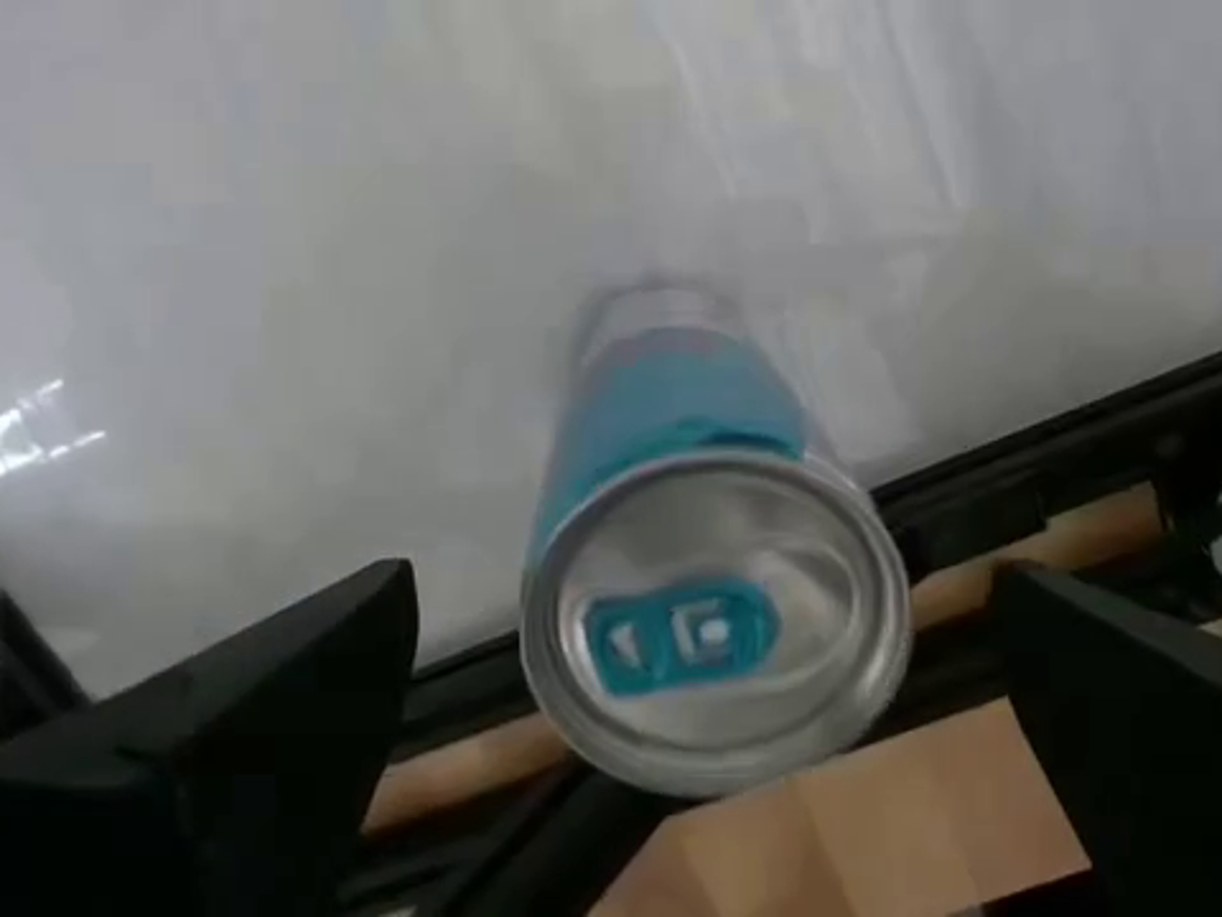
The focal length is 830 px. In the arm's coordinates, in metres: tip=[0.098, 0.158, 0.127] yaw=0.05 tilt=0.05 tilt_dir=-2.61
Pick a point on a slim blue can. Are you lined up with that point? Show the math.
Slim blue can: pixel (706, 612)
Where the gripper would land: (714, 601)
Error right in the picture ≈ -0.001 m
Error up in the picture ≈ -0.002 m
Picture right, in the arm's axes = (cos(yaw), sin(yaw)) = (cos(0.05), sin(0.05)) = (0.999, 0.050)
Picture up, in the arm's axes = (-sin(yaw), cos(yaw)) = (-0.050, 0.999)
Move = error right × picture right + error up × picture up = -0.001 × (0.999, 0.050) + (-0.002) × (-0.050, 0.999) = (-0.001, -0.002) m
Goal = tip + move = (0.098, 0.158) + (-0.001, -0.002) = (0.097, 0.156) m
Distance to move = √((-0.001)² + (-0.002)²) = 0.002 m
Lined up (within 0.02 m)? 0.002 < 0.02, so yes
